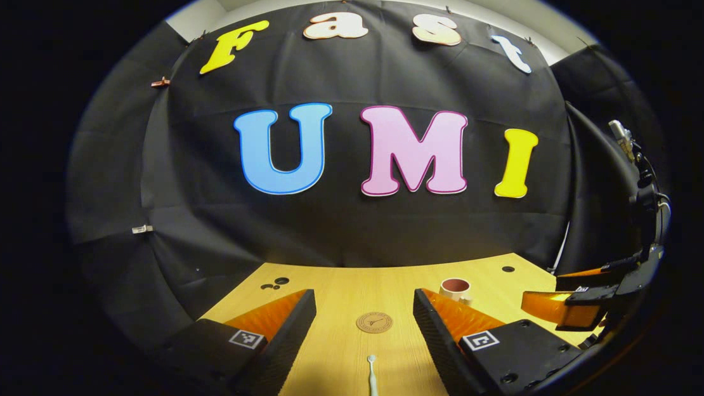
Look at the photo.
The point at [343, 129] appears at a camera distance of 590 mm.
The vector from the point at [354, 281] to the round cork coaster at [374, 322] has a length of 227 mm.
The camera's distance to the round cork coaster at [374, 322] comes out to 409 mm.
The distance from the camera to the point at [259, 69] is 542 mm.
